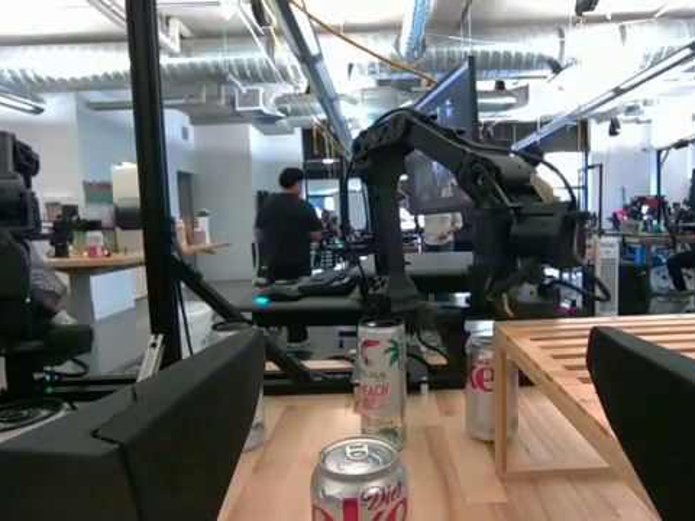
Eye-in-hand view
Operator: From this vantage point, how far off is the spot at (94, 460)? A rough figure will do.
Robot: Around 2 in
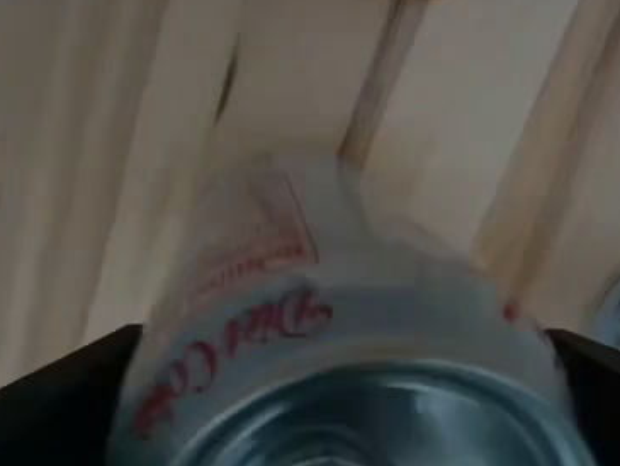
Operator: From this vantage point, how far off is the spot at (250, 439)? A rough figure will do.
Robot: Around 3 in
